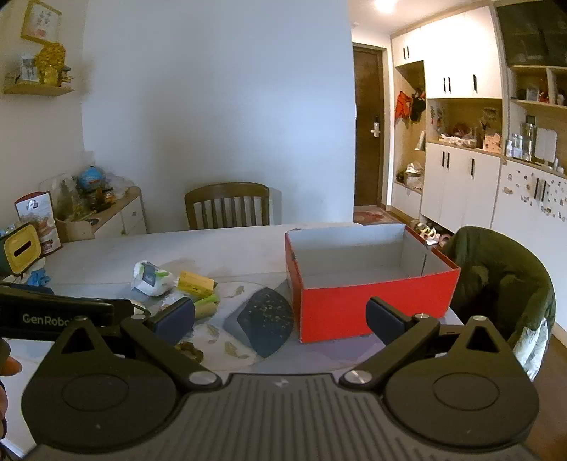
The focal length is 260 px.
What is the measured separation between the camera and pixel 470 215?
6.058 ft

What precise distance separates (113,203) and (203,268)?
35.27 inches

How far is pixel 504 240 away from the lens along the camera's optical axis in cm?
61.7

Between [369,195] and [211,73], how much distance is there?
2615 mm

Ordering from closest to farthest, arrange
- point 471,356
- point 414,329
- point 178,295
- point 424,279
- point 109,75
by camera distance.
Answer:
1. point 471,356
2. point 414,329
3. point 424,279
4. point 178,295
5. point 109,75

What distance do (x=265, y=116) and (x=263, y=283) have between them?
3.562ft

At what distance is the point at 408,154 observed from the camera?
2836 mm

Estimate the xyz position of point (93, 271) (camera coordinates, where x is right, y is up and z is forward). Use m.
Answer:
(-0.524, -0.096, 0.605)

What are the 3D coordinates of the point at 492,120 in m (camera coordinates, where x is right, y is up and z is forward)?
(1.918, 1.058, 1.650)

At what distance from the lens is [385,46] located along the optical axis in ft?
7.962

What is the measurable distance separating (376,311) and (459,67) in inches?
100.90

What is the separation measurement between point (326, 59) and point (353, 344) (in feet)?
4.811

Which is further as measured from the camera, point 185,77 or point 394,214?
point 394,214

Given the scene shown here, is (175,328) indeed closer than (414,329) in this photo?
No

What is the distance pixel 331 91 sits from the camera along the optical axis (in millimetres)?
1328

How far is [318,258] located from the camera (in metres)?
0.565

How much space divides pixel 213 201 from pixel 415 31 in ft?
8.923

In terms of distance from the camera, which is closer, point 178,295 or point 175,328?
point 175,328

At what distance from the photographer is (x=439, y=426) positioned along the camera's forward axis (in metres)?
0.035

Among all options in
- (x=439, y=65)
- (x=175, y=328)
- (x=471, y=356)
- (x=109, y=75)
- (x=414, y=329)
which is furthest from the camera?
(x=439, y=65)

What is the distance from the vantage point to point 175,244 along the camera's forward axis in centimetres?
74.9

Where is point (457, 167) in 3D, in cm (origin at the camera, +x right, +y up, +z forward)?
(158.1, 62.4, 193.5)

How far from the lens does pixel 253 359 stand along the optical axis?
0.368 meters
